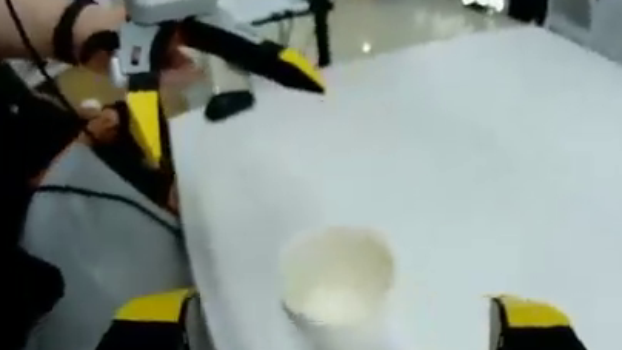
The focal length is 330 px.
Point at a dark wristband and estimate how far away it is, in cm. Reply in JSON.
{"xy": [68, 50], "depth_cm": 22.2}
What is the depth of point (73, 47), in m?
0.220
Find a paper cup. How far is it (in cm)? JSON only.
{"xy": [339, 269], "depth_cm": 19.6}
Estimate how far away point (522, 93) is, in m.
0.577
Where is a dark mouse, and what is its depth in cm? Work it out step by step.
Location: (225, 104)
Edges: (205, 113), (252, 92)
Size in pixels = sqrt((252 - 205)**2 + (113 - 92)**2) = 51 px
Actual size ~ 9.6 cm
Depth = focal length * actual size / size in pixels = 330 * 9.6 / 51 = 62.1 cm
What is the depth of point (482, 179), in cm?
39.2
